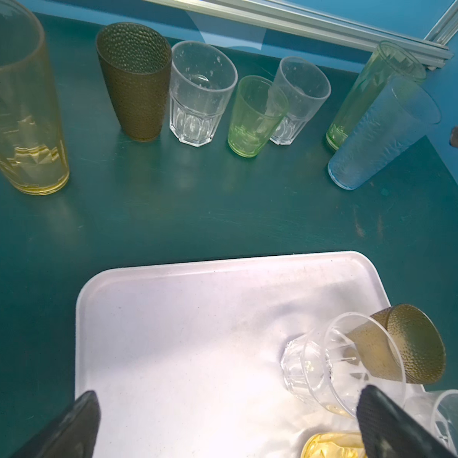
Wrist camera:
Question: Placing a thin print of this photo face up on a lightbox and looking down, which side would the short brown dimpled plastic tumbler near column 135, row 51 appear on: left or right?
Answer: left

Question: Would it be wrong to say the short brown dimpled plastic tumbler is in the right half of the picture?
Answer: yes

